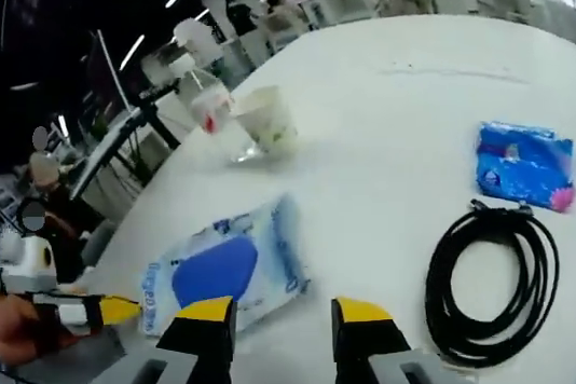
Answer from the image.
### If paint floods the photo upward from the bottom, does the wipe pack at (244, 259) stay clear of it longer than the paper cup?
No

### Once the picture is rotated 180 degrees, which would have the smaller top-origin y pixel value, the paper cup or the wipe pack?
The wipe pack

